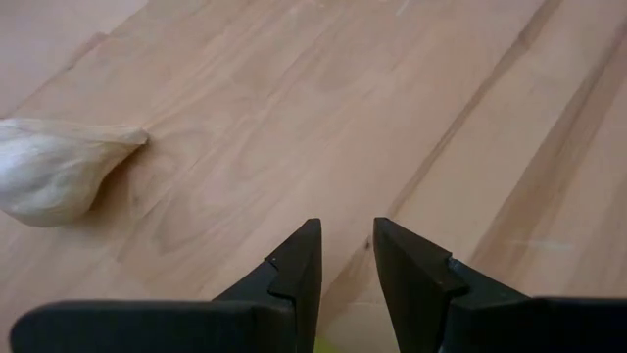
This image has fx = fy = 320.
Question: What planar nudge makes the fingers point straight at the garlic near <54, 168>?
Answer: left: 0.118 meters, up: 0.016 meters

Question: how far ahead along the gripper direction is the garlic near <54, 168>
Answer: 0.026 meters

